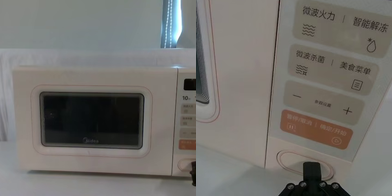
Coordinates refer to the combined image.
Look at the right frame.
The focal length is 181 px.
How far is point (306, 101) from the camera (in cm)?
13.5
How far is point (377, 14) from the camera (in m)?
0.096
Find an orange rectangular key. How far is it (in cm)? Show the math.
Pixel: (315, 135)
Opposite edges: (280, 119), (350, 140)
Span in pixels = sqrt((350 - 280)^2 + (140 - 119)^2) = 73 px
Physical span: about 5.9 cm
Depth = focal length * physical span / span in pixels = 181 * 5.9 / 73 = 14.6 cm
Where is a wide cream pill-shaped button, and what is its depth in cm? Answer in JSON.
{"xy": [293, 160], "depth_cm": 17.2}
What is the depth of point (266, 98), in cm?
14.4
